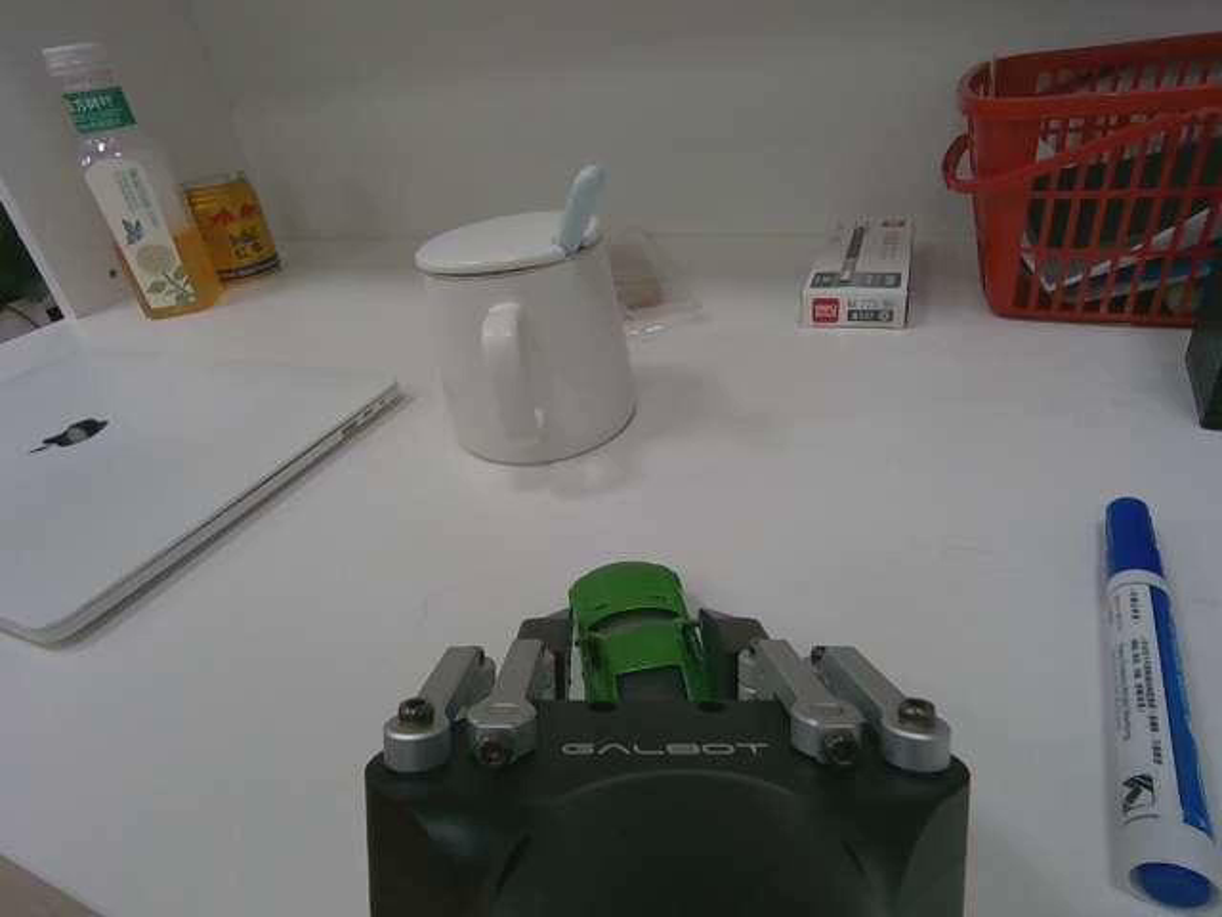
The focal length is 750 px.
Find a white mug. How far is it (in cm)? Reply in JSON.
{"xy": [529, 335], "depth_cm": 31.4}
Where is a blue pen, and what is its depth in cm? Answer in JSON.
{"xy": [1150, 698], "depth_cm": 18.7}
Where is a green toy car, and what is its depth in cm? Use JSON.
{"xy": [634, 623], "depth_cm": 22.9}
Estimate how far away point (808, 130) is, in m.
0.556
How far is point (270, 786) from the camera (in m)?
0.216
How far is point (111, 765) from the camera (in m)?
0.230
